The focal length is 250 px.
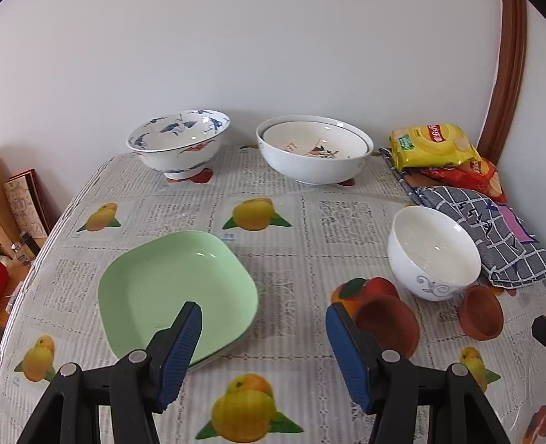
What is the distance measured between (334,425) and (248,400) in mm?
78

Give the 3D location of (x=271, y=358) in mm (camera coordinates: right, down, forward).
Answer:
(0, 121, 201)

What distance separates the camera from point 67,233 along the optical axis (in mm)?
307

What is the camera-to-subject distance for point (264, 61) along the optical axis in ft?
1.359

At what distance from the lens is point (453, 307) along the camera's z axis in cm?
23.7

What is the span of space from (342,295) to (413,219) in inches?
5.25

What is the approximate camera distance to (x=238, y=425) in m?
0.153

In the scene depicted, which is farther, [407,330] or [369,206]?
[369,206]

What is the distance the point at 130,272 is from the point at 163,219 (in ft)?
0.367

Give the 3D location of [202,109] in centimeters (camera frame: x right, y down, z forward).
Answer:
(-13.4, -22.1, 44.5)

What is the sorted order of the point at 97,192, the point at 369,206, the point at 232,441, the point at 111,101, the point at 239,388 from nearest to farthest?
the point at 232,441, the point at 239,388, the point at 369,206, the point at 97,192, the point at 111,101

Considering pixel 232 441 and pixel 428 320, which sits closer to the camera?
pixel 232 441

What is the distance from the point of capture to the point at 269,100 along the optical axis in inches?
18.34

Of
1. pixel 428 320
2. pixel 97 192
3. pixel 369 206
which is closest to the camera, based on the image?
pixel 428 320

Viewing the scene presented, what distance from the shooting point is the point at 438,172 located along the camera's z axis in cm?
42.0

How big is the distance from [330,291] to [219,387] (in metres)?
0.148

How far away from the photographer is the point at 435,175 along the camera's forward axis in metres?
0.424

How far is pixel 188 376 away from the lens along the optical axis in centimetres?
18.3

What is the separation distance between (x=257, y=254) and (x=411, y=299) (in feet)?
0.623

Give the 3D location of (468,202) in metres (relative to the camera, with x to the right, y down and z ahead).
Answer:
(0.325, -0.041, 0.326)

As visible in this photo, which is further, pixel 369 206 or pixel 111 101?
pixel 111 101

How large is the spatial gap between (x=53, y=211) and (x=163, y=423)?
29.84 inches

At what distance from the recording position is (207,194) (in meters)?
0.377
